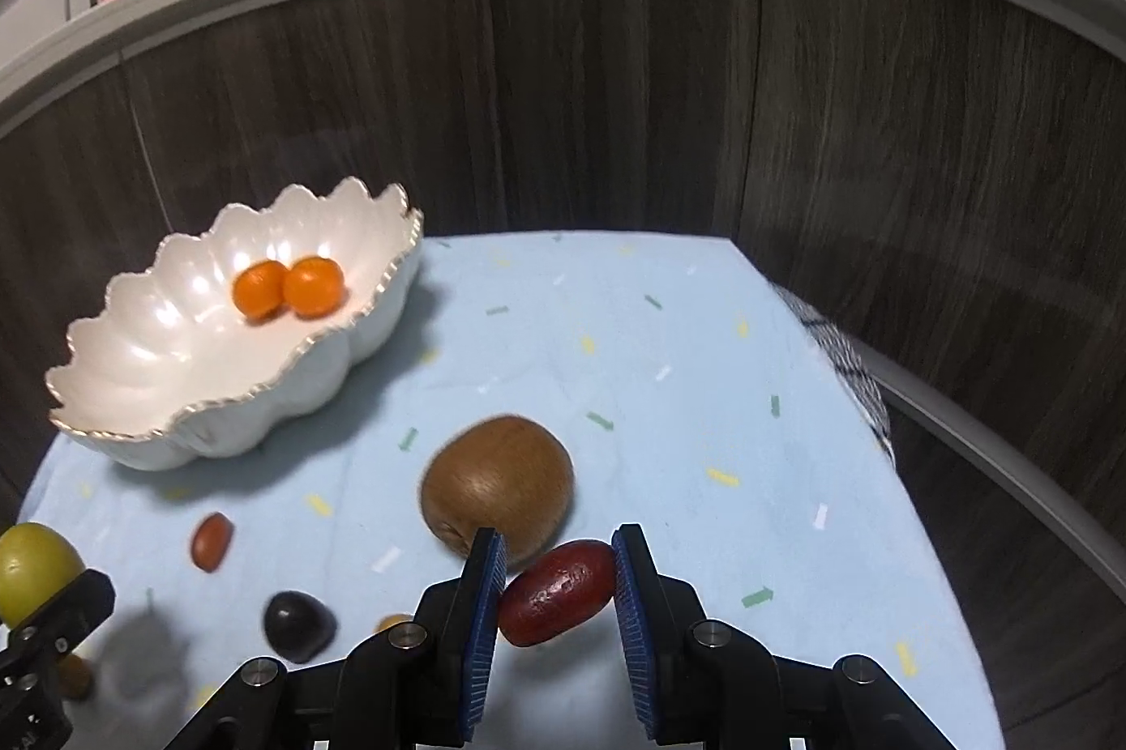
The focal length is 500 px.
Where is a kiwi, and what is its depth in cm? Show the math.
Pixel: (506, 475)
Opposite edges: (458, 553), (537, 424)
Size in pixels = sqrt((537 - 458)^2 + (553 - 424)^2) = 151 px
Actual size ≈ 5.7 cm
Distance = focal length * actual size / size in pixels = 500 * 5.7 / 151 = 18.9 cm
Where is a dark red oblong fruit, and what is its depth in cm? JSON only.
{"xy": [569, 585], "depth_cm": 9.9}
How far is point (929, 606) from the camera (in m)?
0.155
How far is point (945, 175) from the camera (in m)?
0.230
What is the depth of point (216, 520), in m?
0.197
